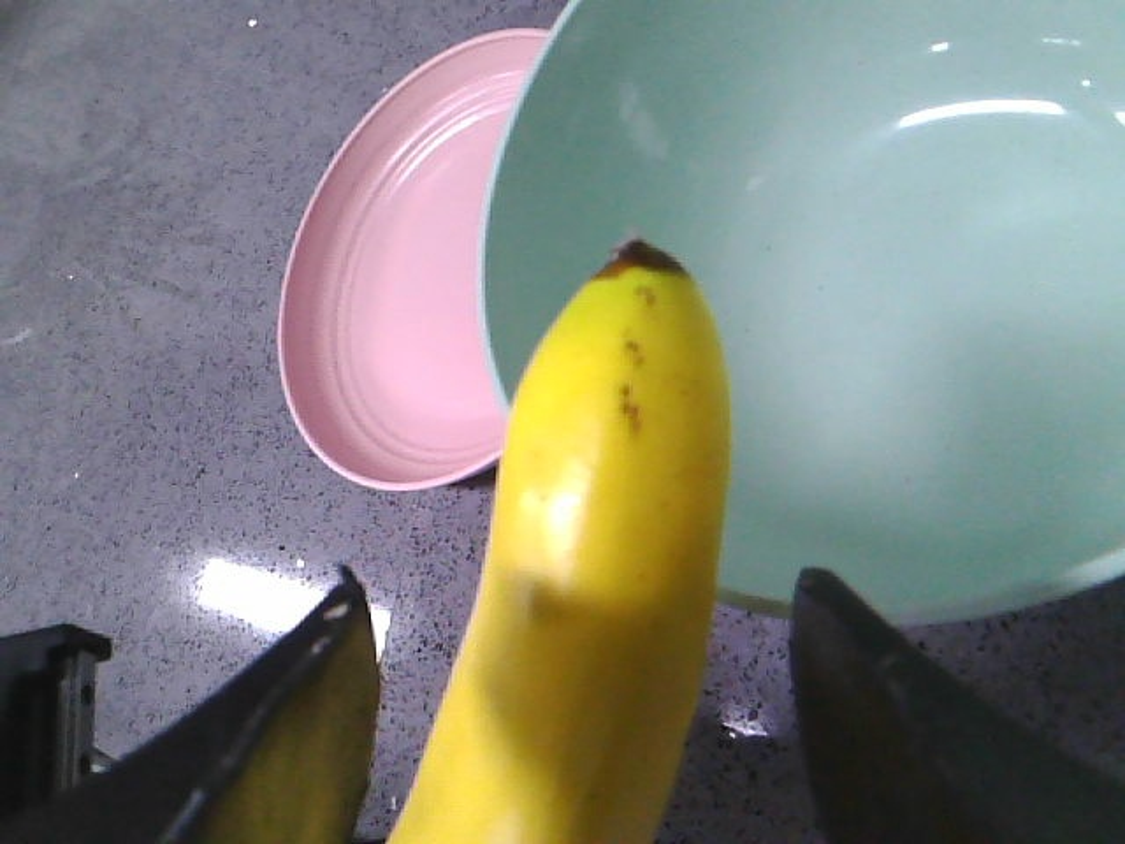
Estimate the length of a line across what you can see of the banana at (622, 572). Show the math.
Actual size ≈ 3.5 cm
Edge pixels: (492, 535), (715, 599)
Apparent size = √((715 - 492)² + (599 - 535)²) = 232 px
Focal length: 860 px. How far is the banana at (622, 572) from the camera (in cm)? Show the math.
Distance = focal length × actual size / apparent size = 860 × 3.5 / 232 = 13.0 cm
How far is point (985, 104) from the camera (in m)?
0.256
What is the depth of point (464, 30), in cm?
44.3
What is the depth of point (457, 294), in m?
0.381
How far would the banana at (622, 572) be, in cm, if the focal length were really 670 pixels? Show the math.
Distance = focal length × actual size / apparent size = 670 × 3.5 / 232 = 10.1 cm
